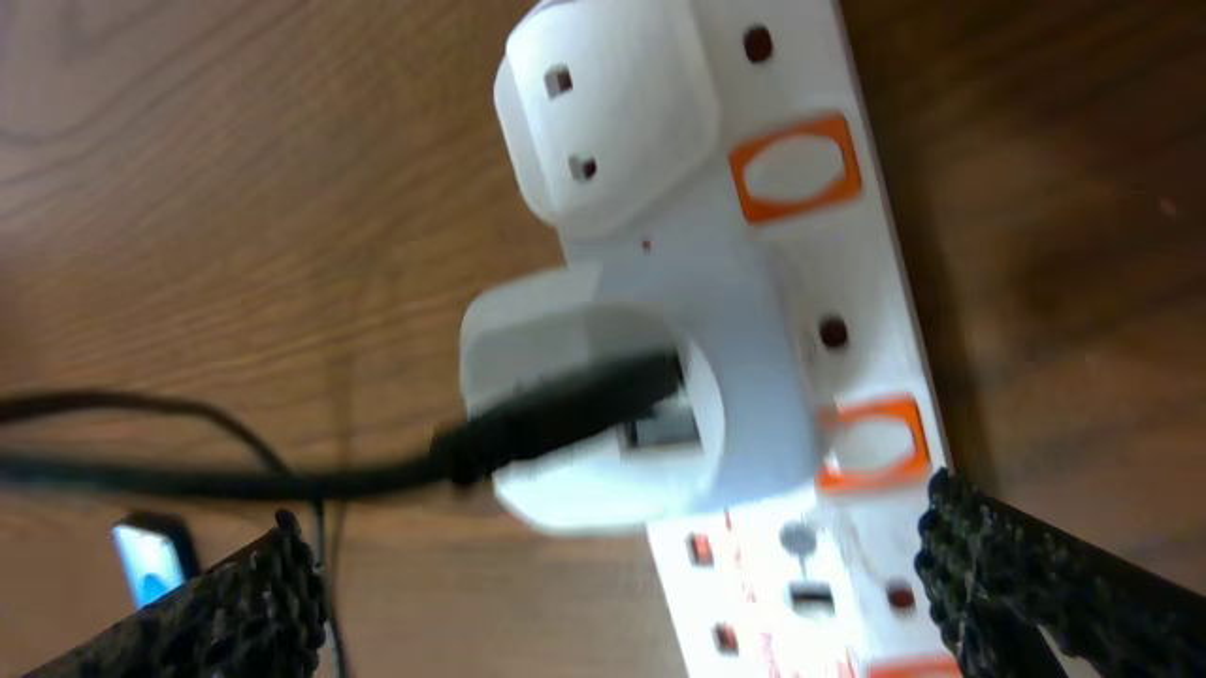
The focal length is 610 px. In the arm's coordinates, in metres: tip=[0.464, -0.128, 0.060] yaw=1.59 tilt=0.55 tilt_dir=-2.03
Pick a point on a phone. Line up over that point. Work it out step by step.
Phone: at (153, 539)
Going straight down, the gripper lands at: (632, 525)
Gap right in the picture ≈ -0.313 m
Gap up in the picture ≈ -0.117 m
Picture right, in the arm's axes = (cos(yaw), sin(yaw)) = (cos(1.59), sin(1.59)) = (-0.019, 1.000)
Picture up, in the arm's axes = (-sin(yaw), cos(yaw)) = (-1.000, -0.019)
Move = gap right × picture right + gap up × picture up = -0.313 × (-0.019, 1.000) + (-0.117) × (-1.000, -0.019) = (0.123, -0.311) m
Goal = tip + move = (0.464, -0.128) + (0.123, -0.311) = (0.587, -0.439) m
Length of the move = √(0.123² + (-0.311)²) = 0.334 m
Lined up already (within 0.02 m)? 0.334 ≥ 0.02, so no
